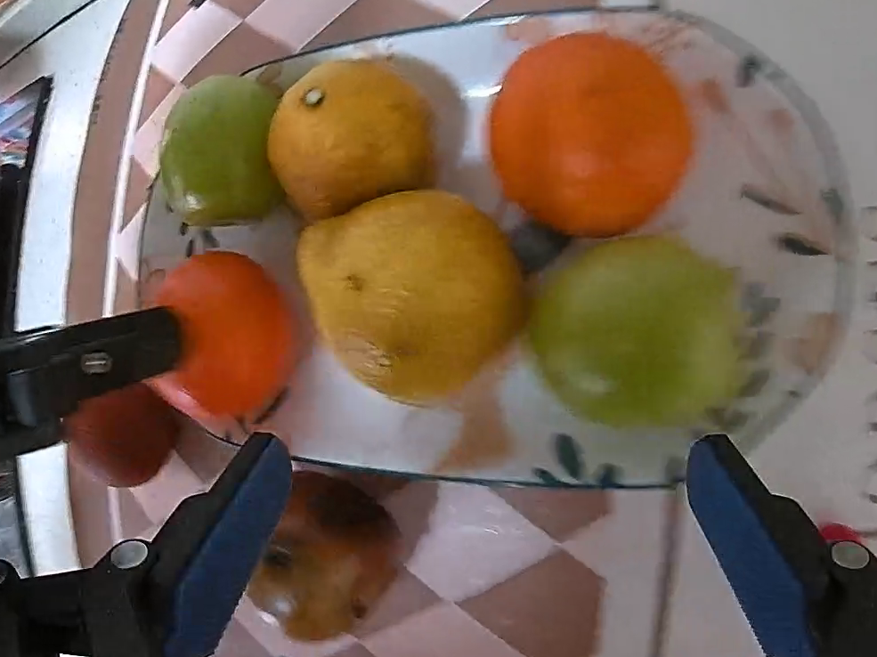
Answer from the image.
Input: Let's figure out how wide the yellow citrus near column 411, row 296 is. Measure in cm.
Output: 5.8cm, roughly.
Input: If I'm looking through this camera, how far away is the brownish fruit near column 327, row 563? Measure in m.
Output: Approximately 0.150m.
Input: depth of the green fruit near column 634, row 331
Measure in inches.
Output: It's about 5.3in away.
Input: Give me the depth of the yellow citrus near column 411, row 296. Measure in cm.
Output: About 13.7cm from the camera.
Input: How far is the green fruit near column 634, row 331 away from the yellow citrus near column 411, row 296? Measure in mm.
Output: Roughly 56mm.
